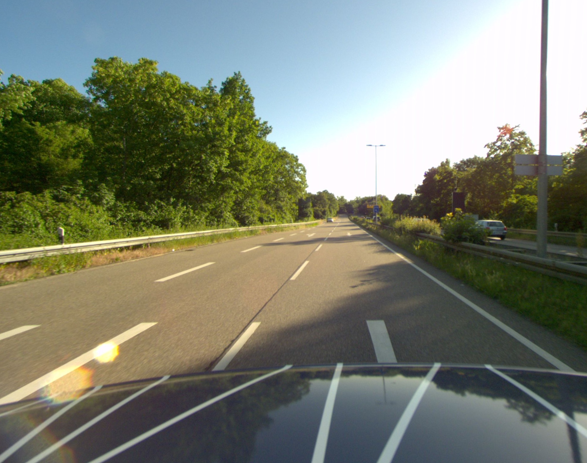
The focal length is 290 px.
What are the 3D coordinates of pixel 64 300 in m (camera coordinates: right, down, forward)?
(-4.78, 1.46, 7.17)

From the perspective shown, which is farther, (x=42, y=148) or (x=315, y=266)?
(x=42, y=148)

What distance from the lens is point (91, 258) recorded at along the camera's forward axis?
10613mm

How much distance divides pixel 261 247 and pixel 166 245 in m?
4.63

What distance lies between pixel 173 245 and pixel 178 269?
489 cm

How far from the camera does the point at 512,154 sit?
31.9 m

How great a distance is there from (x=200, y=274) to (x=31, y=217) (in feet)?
23.9

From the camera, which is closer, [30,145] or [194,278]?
[194,278]

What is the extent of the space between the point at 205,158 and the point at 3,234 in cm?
1154

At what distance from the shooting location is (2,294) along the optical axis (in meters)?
8.05

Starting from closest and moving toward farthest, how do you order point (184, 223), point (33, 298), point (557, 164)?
point (557, 164) < point (33, 298) < point (184, 223)

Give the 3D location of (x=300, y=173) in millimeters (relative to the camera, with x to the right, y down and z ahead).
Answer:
(1602, -9697, 48250)

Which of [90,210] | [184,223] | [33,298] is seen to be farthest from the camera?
[184,223]

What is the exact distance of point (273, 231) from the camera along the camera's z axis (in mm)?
30477

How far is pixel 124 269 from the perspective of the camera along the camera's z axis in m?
11.1

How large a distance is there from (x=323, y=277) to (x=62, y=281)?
727cm

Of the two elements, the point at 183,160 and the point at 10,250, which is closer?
the point at 10,250

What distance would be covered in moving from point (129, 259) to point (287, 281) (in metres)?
7.43

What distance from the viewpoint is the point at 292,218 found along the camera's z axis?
44.1 metres

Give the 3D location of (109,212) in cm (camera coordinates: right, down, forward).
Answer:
(-1044, -113, 1881)

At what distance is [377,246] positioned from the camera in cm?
1467

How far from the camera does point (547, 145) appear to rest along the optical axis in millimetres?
4792

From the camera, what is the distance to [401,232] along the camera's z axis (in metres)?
16.5
